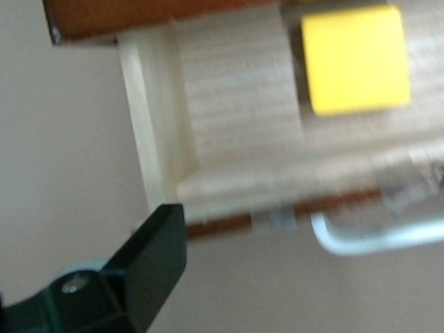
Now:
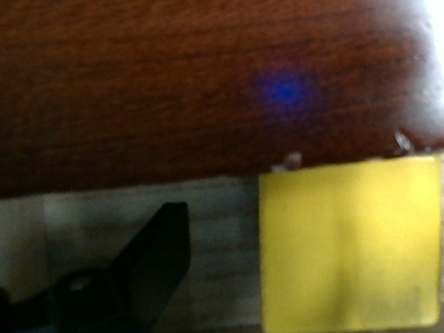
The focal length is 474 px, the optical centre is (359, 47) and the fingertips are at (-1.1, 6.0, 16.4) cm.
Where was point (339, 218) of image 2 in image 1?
[346, 44]
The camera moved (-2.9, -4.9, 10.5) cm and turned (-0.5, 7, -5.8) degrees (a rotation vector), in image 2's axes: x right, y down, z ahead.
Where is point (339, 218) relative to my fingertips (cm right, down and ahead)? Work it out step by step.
In image 1: (346, 44)
Lens distortion: small
Without the rotation = (346, 44) rotated by (0.5, -7, 5.8) degrees = (288, 36)
Disparity in y = 36 - 218 = -182 px
Pixels from centre = 36 - 47 = -11 px
Depth = (focal length * move down - pixels from centre * move ahead) / disparity = (474 * (-4.9) - (-11) * 10.5) / (-182) = (-2322.6 - (-115.5)) / (-182) = -2207.1 / (-182) = 12.1 cm
Right of the camera = (x - centre x) * depth / focal length = (339 - 359) * 12.1 / 474 = -0.5 cm
Down from the camera = (y - centre y) * depth / focal length = (218 - 47) * 12.1 / 474 = 4.4 cm
From the fingertips = (right, down, depth) - fingertips = (-0.5, 4.4, 12.1) - (-1.1, 6.0, 16.4) = (0.6, -1.6, -4.3) cm
Between the fingers? no
